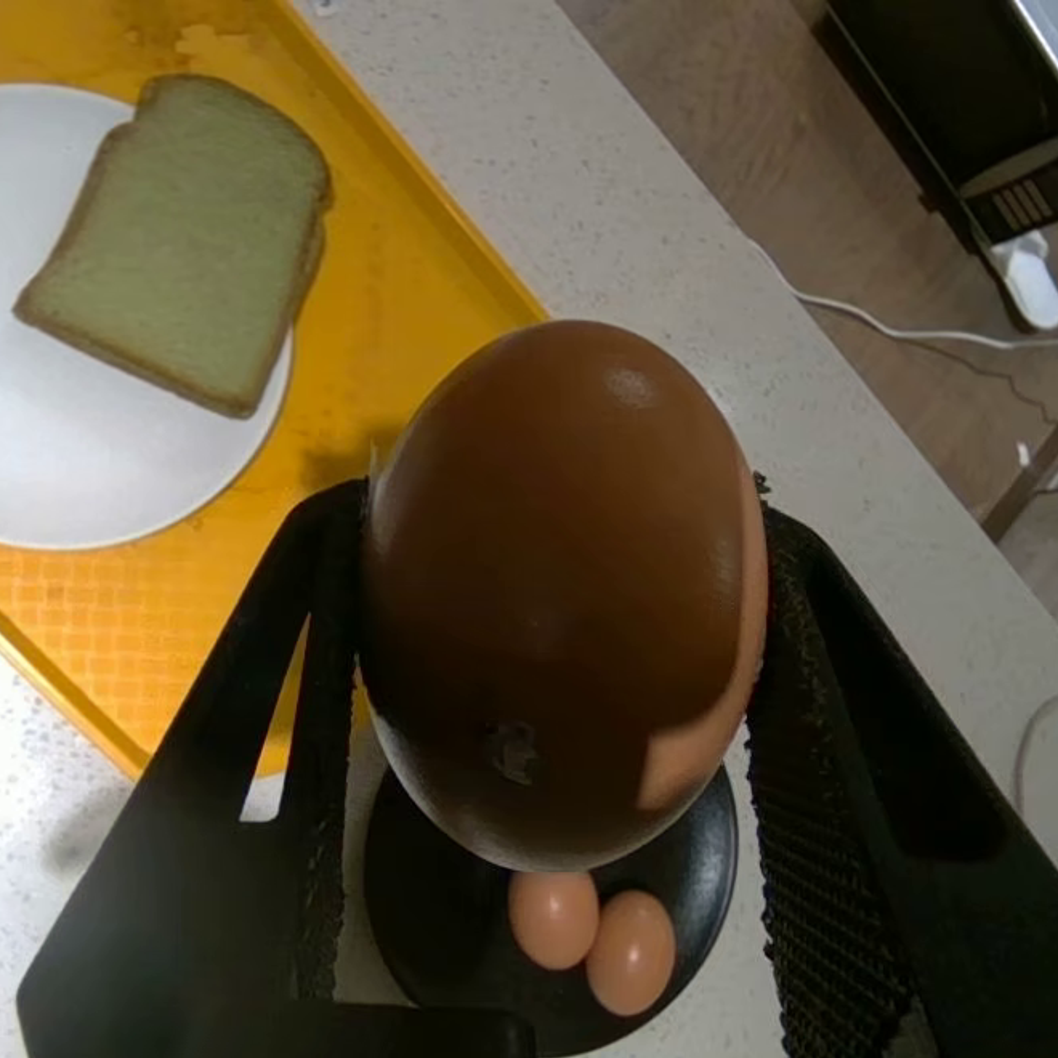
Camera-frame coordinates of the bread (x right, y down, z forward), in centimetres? -11.0, -14.0, 43.6
